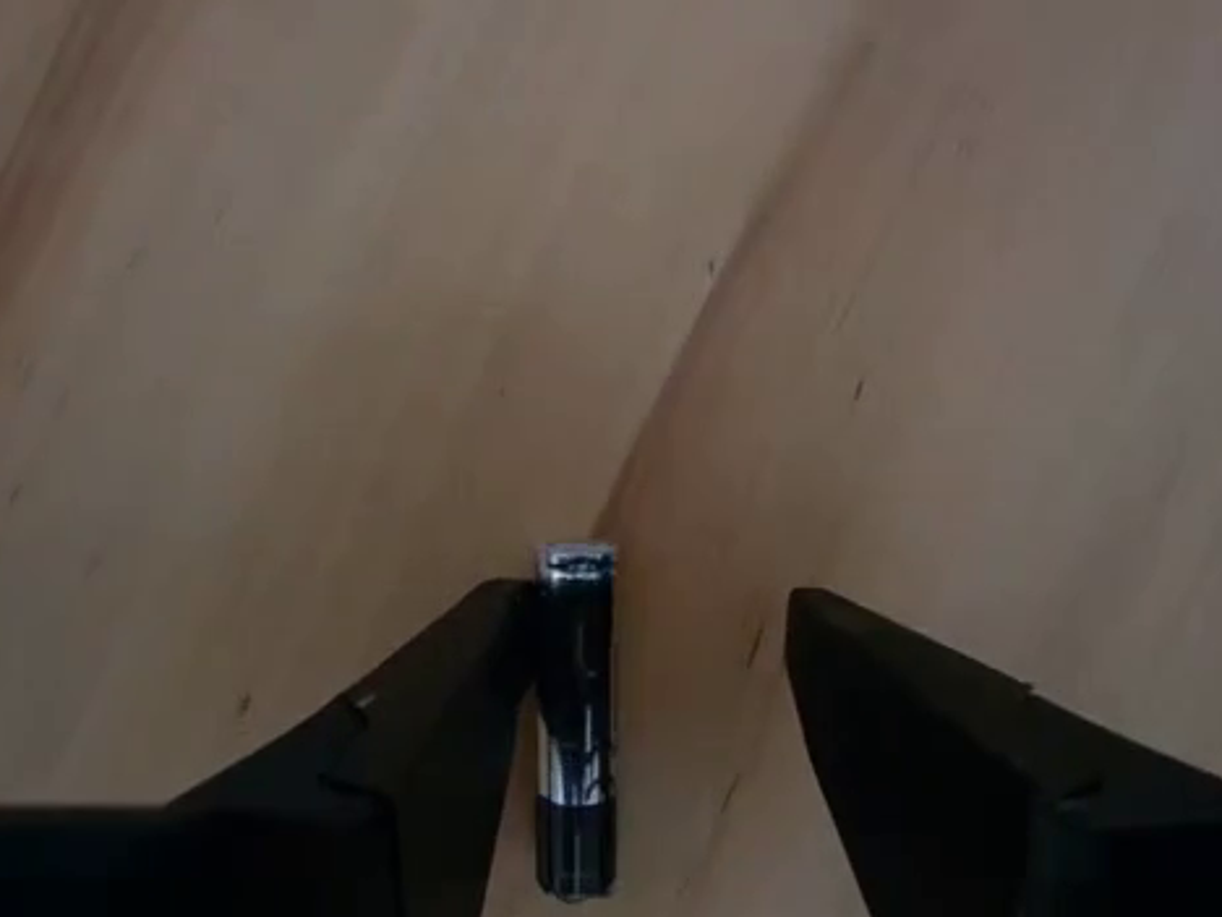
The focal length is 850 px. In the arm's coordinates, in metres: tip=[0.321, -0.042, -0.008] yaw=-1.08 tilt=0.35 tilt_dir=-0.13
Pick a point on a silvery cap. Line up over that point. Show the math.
Silvery cap: pixel (573, 711)
Spot straight below the gripper: (650, 625)
Offset right in the image ≈ -0.013 m
Offset up in the image ≈ -0.007 m
Image right, in the arm's axes = (cos(yaw), sin(yaw)) = (cos(-1.08), sin(-1.08)) = (0.471, -0.882)
Image up, in the arm's axes = (-sin(yaw), cos(yaw)) = (0.882, 0.471)
Move = offset right × image right + offset up × image up = -0.013 × (0.471, -0.882) + (-0.007) × (0.882, 0.471) = (-0.012, 0.008) m
Target = tip + move = (0.321, -0.042) + (-0.012, 0.008) = (0.309, -0.034) m
Distance to move = √((-0.012)² + 0.008²) = 0.014 m
Lined up to begin with (within 0.02 m)? 0.014 < 0.02, so yes
